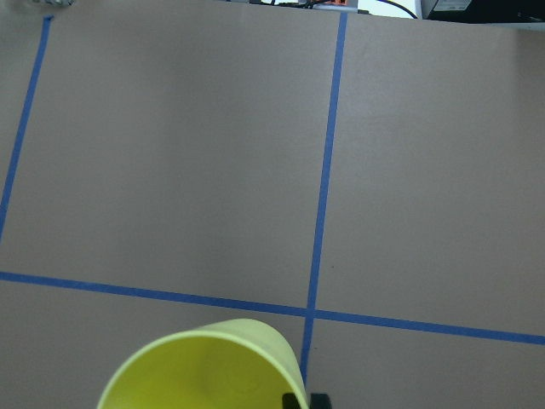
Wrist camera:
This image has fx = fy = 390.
What's the distance from my viewpoint to pixel [324, 374] in m?

0.454 m.

Pixel [499, 313] — depth in m?

0.465 m.

Distance of pixel [108, 85] from camera < 1 m? Yes or no?

Yes.

